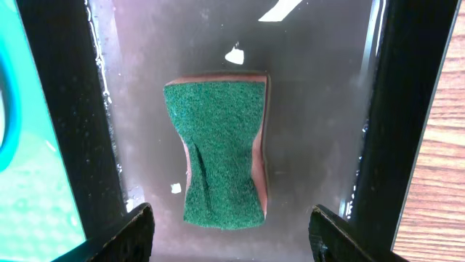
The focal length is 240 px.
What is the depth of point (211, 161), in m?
0.130
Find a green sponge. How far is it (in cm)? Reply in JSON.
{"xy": [215, 108], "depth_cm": 12.1}
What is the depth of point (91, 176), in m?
0.152
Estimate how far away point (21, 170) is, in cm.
18.8
